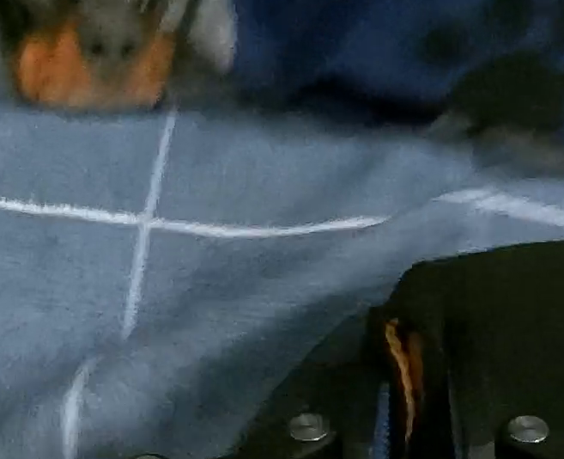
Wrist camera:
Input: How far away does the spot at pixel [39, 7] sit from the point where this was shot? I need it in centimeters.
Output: ~16.0 cm
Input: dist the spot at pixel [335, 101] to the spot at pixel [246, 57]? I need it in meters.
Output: ~0.039 m
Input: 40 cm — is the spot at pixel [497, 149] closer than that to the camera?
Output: Yes
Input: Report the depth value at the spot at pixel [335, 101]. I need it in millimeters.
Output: ~189 mm
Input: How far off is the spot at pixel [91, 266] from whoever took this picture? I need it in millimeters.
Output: ~164 mm
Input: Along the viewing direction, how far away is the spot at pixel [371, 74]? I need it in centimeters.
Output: ~16.9 cm
